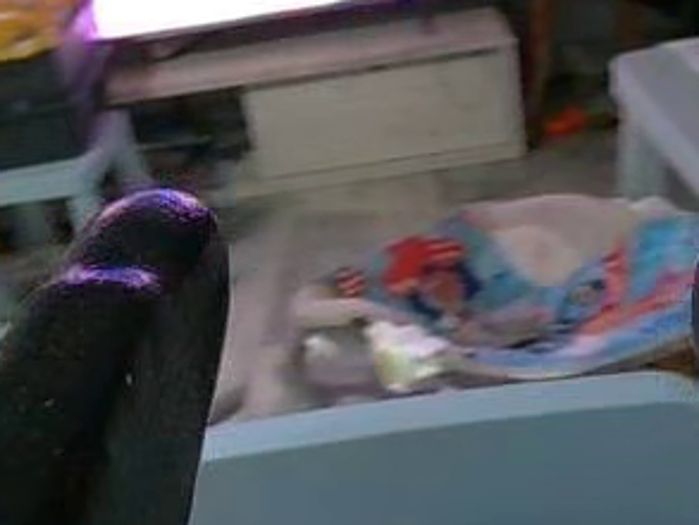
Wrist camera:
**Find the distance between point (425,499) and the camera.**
46.1 cm

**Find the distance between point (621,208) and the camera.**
122.9 cm

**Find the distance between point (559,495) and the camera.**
45.8 cm

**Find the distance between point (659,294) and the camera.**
107.1 cm

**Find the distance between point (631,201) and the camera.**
124.2 cm

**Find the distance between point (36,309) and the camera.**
7.7 cm

